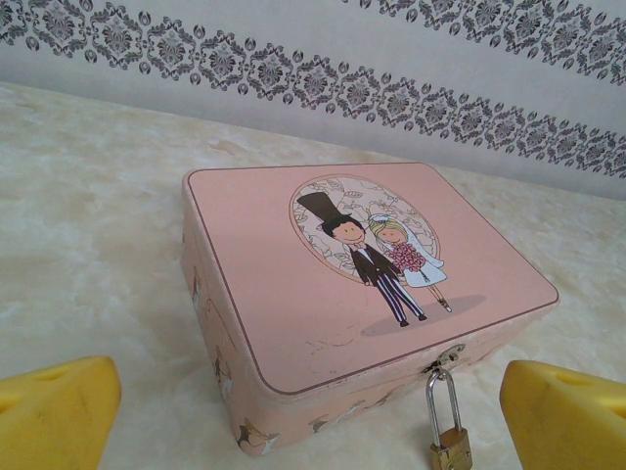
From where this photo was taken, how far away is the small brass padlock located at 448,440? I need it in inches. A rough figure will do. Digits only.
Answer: 10
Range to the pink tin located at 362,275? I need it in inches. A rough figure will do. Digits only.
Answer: 10
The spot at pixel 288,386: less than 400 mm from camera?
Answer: Yes
